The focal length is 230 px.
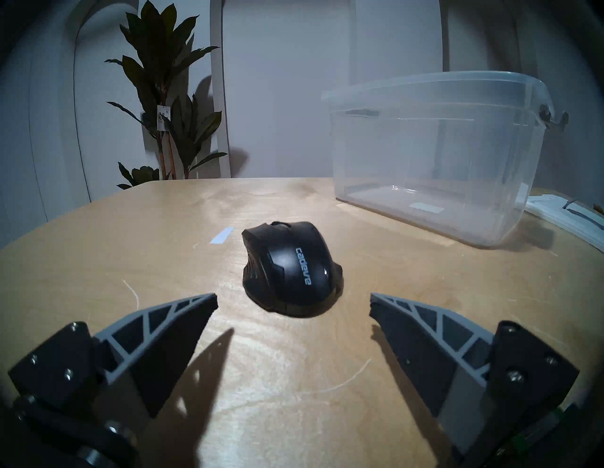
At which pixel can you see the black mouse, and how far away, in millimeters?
[291, 271], 140 millimeters

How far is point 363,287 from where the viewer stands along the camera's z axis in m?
0.17

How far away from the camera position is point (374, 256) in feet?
0.68

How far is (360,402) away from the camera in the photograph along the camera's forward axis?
9.0cm

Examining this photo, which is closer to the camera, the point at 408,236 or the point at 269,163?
the point at 408,236

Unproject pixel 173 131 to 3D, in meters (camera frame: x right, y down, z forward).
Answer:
(-0.636, -0.517, 1.104)

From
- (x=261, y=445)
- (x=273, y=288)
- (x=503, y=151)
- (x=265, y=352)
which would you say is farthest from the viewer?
(x=503, y=151)

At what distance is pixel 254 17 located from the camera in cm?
119.1

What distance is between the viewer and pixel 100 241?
24.8 cm

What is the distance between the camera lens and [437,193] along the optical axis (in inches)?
9.15

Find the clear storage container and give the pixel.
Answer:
(434, 153)

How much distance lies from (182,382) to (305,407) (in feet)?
0.19

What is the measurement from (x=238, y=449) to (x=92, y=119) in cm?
228.5

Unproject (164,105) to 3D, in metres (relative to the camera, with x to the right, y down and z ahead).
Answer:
(-0.695, -0.665, 1.088)

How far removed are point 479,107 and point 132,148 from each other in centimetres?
199.7

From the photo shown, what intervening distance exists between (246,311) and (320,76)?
1.55 meters

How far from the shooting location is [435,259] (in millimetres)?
199

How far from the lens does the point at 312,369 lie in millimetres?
107

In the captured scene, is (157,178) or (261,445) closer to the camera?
(261,445)
